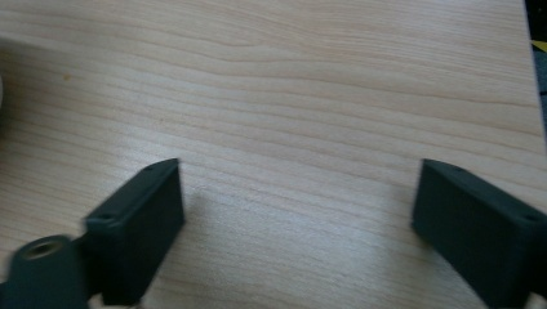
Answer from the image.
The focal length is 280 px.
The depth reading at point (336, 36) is 0.15 m.
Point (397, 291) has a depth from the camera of 0.10 m.
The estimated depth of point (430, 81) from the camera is 0.13 m.
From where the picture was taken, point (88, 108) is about 0.13 m away.
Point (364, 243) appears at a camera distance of 0.11 m.
